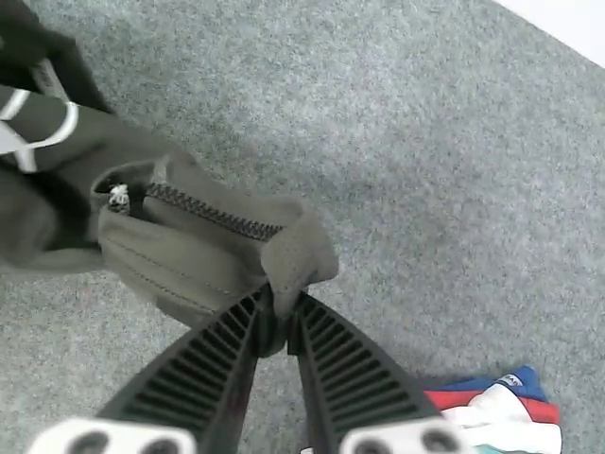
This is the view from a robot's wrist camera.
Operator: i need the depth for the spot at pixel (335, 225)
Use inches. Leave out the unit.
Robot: 12.5
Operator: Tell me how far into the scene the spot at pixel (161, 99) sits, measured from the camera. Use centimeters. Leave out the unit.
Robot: 29.2
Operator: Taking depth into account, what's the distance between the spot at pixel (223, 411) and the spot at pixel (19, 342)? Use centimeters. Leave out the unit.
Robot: 24.1
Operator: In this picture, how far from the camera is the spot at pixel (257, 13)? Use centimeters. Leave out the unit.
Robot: 31.3
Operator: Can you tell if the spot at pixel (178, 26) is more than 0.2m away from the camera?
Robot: yes
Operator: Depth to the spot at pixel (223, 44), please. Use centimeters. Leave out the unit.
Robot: 30.5
